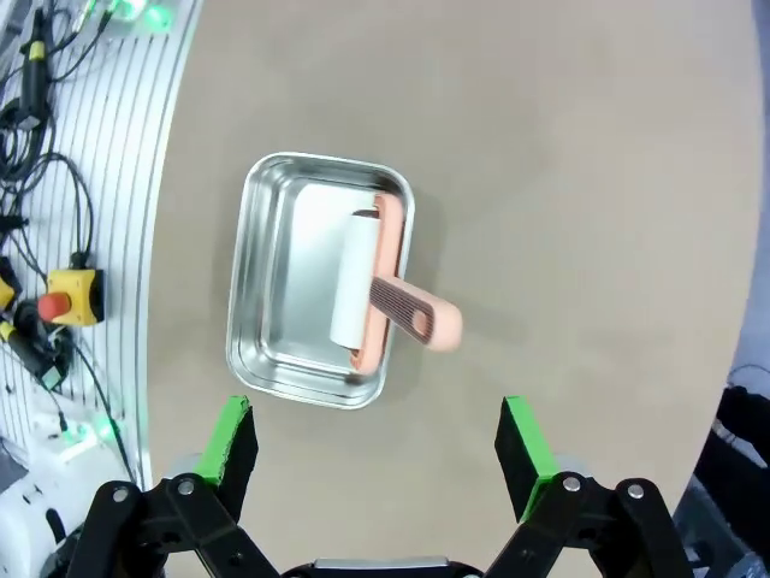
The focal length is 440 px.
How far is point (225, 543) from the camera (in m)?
0.073
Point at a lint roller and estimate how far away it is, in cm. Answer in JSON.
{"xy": [373, 295], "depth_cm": 29.5}
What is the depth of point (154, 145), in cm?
51.5
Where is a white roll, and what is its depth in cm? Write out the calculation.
Position in the image: (359, 252)
Edge pixels: (344, 346), (364, 216)
Apparent size = √((364 − 344)² + (346 − 216)²) = 132 px
Actual size ≈ 9.9 cm
Distance from the camera = focal length × actual size / apparent size = 440 × 9.9 / 132 = 33.0 cm
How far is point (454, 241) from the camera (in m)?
0.357
